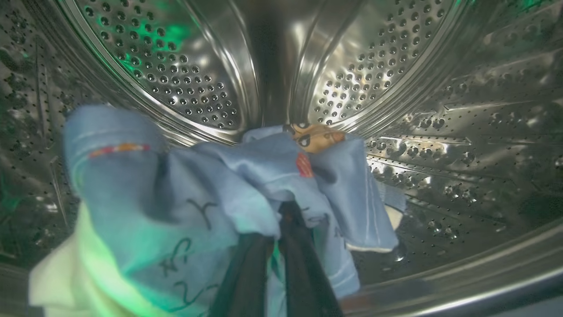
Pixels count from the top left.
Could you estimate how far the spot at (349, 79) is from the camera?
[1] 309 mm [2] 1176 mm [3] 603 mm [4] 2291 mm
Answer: 1
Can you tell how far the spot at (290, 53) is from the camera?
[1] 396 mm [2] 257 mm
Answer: 2
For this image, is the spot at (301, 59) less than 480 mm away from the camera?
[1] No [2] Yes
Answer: 2
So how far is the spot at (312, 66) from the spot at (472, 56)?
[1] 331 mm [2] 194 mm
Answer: 2
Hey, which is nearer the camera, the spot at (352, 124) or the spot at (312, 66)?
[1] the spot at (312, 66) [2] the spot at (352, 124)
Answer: 1
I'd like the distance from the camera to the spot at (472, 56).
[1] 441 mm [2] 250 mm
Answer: 2
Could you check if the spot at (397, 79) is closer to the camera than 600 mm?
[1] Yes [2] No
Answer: 1
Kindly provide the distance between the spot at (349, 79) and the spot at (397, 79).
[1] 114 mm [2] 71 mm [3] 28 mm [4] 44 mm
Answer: 2
